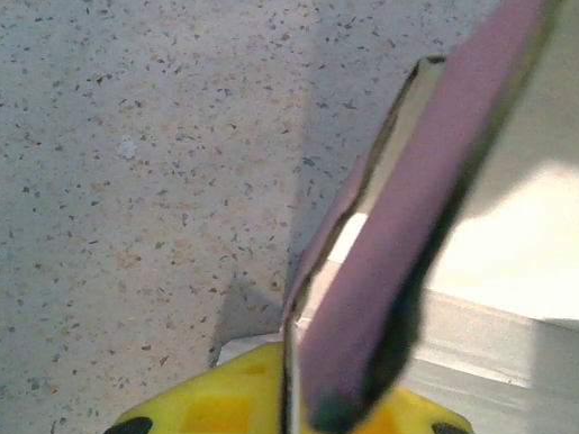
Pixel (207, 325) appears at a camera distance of 16.1 centimetres.
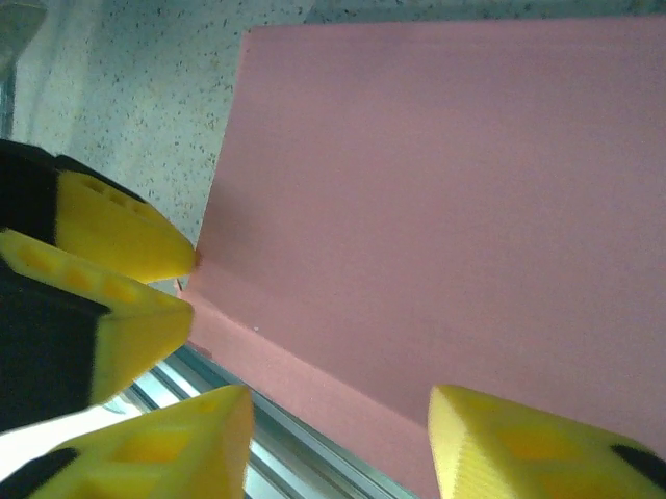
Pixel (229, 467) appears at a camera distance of 7.6 centimetres.
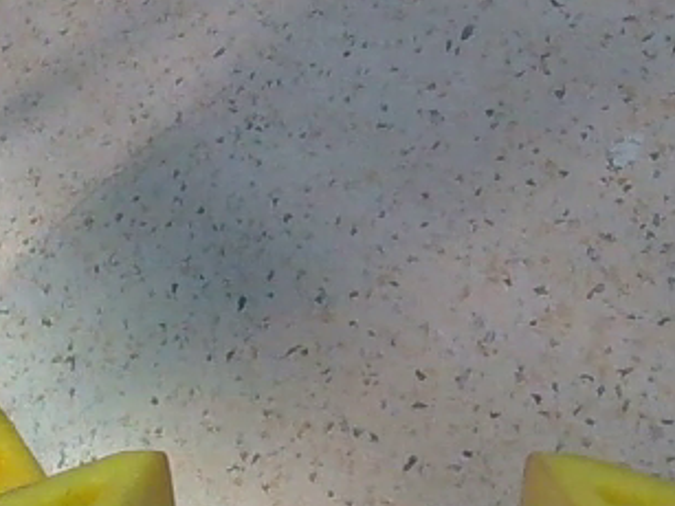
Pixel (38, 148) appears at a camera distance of 33.6 centimetres.
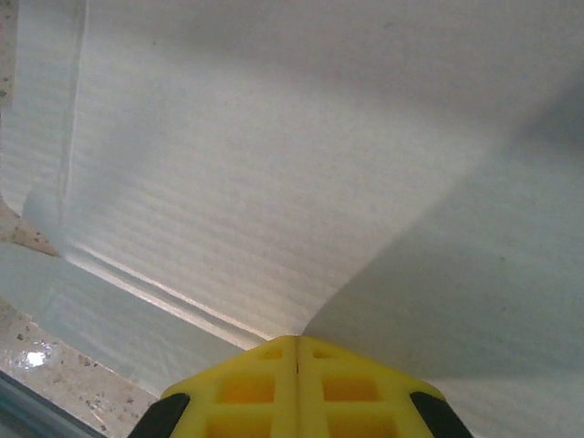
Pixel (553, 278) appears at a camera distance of 7.3 centimetres.
